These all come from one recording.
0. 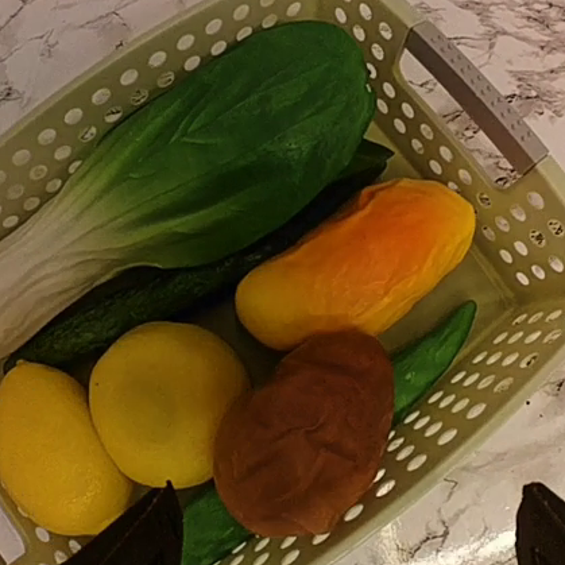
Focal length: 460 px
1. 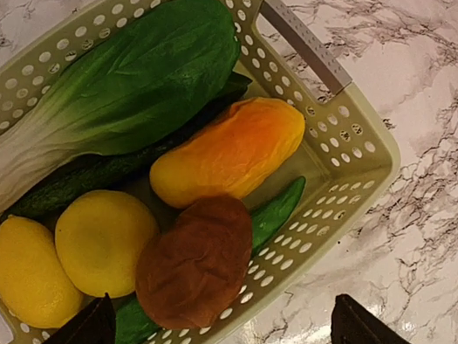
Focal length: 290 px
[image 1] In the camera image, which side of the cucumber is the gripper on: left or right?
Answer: right
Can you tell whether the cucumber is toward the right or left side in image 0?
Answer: left
